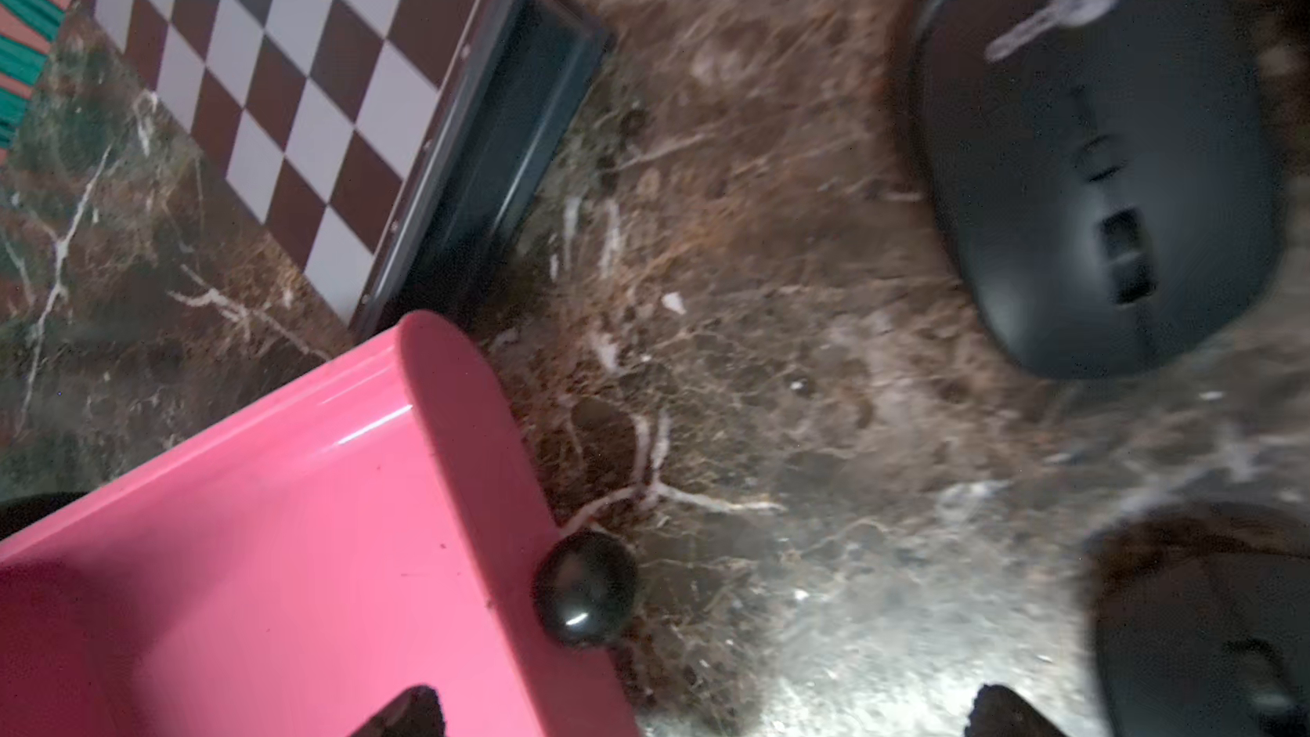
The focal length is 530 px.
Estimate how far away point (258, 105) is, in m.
0.189
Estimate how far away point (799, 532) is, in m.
0.165
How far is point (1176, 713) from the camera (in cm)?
11.4
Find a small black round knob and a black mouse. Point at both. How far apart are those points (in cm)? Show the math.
Small black round knob: pixel (585, 578), depth ≈ 14.6 cm
Black mouse: pixel (1091, 150), depth ≈ 10.1 cm
Difference across the image ≈ 14.0 cm
Depth difference = 14.6 - 10.1 = 4.5 cm
Distance = sqrt(difference across the image^2 + depth difference^2) = sqrt(14.0^2 + 4.5^2) = 14.7 cm
